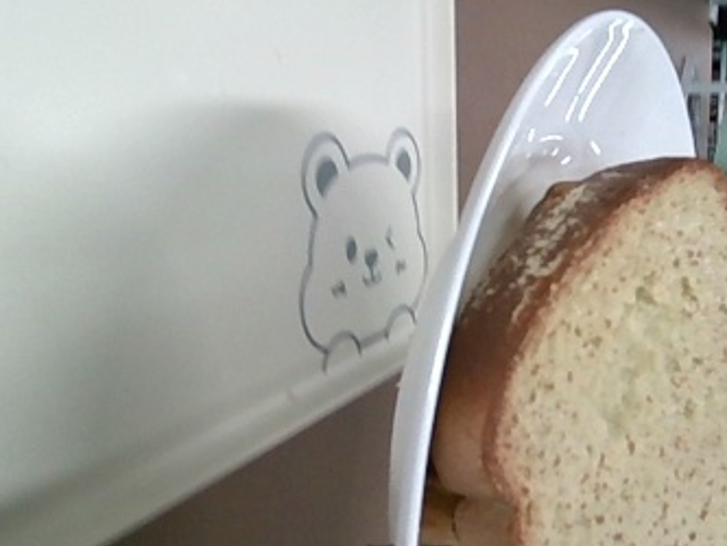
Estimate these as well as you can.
the point at (195, 9) depth value	29.0 cm
farther item, the point at (3, 409) vs the point at (328, 202)	the point at (328, 202)
nearer the camera, the point at (60, 3) or the point at (439, 485)	the point at (439, 485)
true distance the point at (3, 409) to the point at (167, 134)	9.9 cm
the point at (291, 162) to the point at (195, 9) dist	7.3 cm
3D dist the point at (439, 485) to the point at (328, 202)	20.2 cm
the point at (167, 134) vs the point at (291, 162) nearer	the point at (167, 134)
